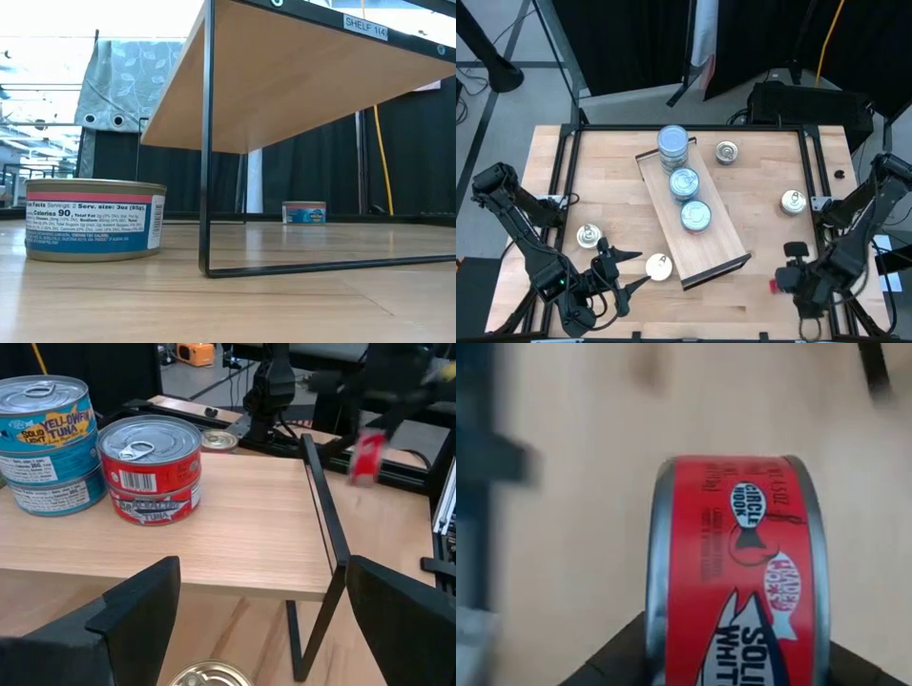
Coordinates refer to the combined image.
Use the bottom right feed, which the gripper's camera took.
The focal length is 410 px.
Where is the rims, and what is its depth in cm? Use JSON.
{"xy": [658, 634], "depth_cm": 7.3}
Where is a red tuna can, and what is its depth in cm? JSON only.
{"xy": [738, 646], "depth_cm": 7.3}
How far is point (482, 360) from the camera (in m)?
0.23
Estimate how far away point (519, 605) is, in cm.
25.1
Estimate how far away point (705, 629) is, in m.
0.07
